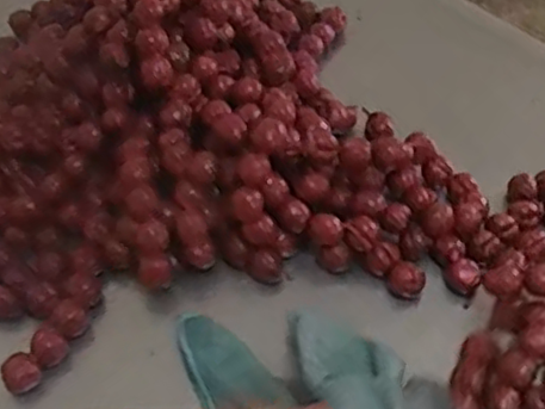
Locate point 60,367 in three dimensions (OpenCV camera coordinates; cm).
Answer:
(-20.7, 15.8, 78.3)

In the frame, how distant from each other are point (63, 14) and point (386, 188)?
431 millimetres

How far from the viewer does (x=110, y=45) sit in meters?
0.822

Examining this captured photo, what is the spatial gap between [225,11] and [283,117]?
17.0 centimetres

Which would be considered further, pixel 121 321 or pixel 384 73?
pixel 384 73

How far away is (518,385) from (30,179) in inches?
21.18

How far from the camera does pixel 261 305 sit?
830 millimetres

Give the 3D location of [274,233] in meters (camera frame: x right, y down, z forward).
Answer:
(0.002, 0.028, 0.806)

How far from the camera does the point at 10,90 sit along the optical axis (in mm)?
889

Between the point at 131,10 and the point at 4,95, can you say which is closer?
the point at 131,10

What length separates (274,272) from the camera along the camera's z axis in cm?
82.2

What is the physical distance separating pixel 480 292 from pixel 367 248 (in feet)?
0.397

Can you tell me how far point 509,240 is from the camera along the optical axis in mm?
830

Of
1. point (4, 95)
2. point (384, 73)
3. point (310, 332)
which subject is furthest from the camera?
point (384, 73)

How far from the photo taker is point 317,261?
845 millimetres

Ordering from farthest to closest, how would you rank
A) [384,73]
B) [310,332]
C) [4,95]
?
[384,73] → [4,95] → [310,332]

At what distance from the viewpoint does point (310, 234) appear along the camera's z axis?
2.675 ft

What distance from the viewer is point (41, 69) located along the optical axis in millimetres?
868

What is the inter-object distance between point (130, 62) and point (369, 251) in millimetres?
307

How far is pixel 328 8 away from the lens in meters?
1.028

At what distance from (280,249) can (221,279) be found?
0.072m

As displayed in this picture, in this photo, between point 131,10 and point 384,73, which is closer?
point 131,10

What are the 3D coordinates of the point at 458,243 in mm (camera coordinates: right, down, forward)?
(189, 39, 814)
